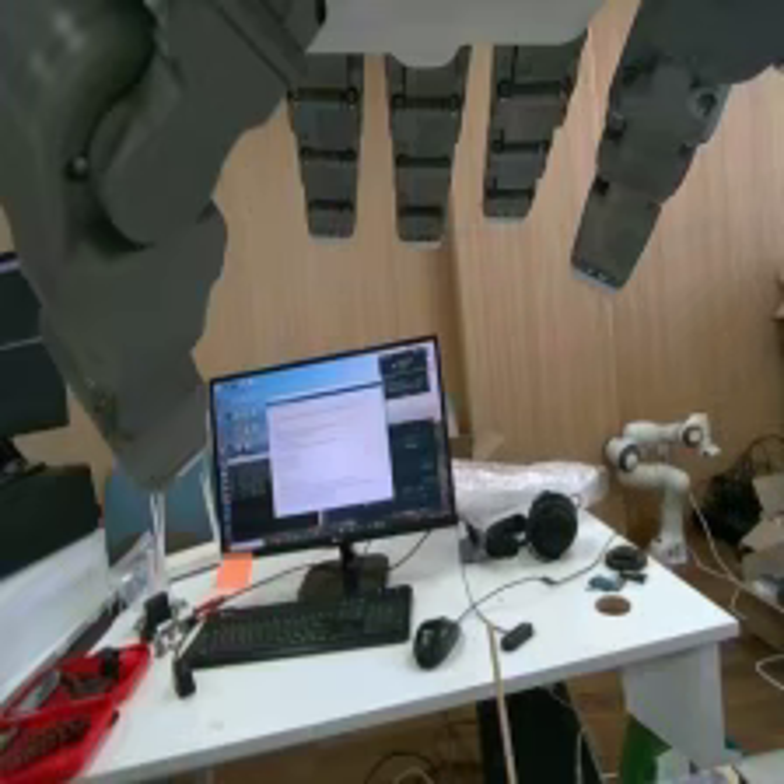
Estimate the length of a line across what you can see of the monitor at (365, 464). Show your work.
Physical size: about 53.6 cm
Edges: (214, 481), (450, 455)
Apparent size = sqrt((450 - 214)^2 + (481 - 455)^2) = 237 px
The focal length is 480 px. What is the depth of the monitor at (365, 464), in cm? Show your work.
Distance from the camera = focal length * physical size / apparent size = 480 * 53.6 / 237 = 108.6 cm
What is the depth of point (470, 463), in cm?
118.2
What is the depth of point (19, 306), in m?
1.088
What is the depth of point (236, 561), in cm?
106.5
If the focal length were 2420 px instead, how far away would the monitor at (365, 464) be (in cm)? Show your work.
Distance from the camera = focal length * physical size / apparent size = 2420 * 53.6 / 237 = 547.3 cm
